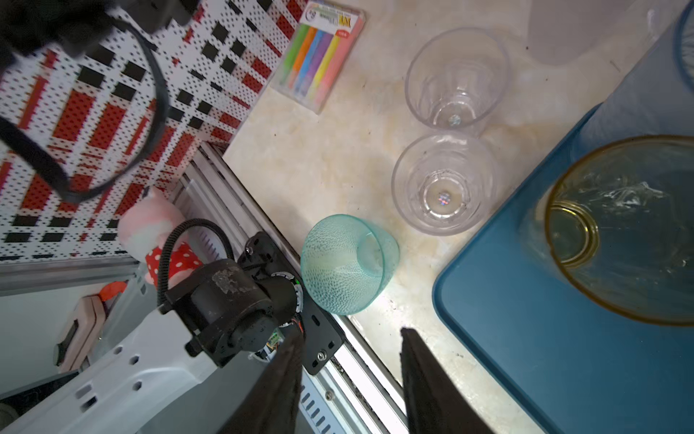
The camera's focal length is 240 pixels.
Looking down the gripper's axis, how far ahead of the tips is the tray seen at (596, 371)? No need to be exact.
77 mm
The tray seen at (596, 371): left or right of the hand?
right
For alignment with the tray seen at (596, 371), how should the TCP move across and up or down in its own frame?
224 mm right, 131 mm down
